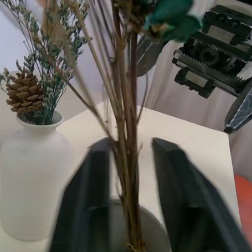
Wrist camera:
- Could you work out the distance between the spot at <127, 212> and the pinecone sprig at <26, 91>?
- around 15.0 cm
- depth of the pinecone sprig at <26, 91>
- around 19.7 cm
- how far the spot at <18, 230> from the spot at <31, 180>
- around 7.2 cm
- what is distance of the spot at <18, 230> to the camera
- around 23.4 cm
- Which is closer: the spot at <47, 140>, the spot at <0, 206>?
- the spot at <47, 140>
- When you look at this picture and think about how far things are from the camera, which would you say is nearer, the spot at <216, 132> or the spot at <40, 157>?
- the spot at <40, 157>
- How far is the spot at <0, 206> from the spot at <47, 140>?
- around 13.6 cm
